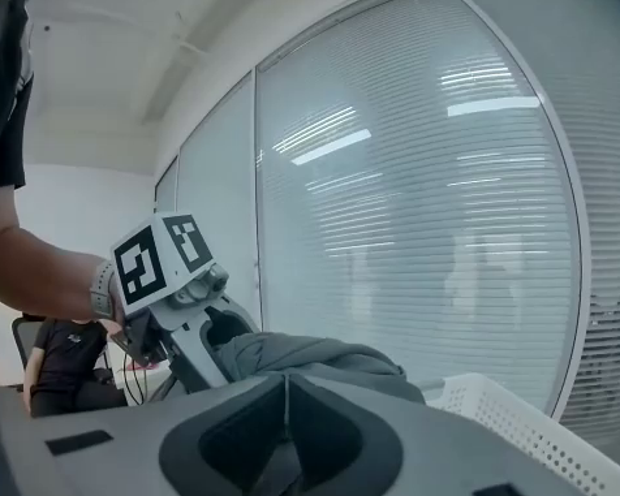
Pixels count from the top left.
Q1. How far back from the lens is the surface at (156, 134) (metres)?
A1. 2.094 m or so.

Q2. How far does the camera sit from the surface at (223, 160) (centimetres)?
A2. The surface at (223, 160) sits about 106.7 cm away.

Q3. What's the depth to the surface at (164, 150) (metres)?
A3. About 1.807 m from the camera.

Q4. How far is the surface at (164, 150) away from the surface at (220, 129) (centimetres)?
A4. ~130.8 cm

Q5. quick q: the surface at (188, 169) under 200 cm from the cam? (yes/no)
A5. Yes

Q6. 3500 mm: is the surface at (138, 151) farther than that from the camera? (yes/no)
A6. No

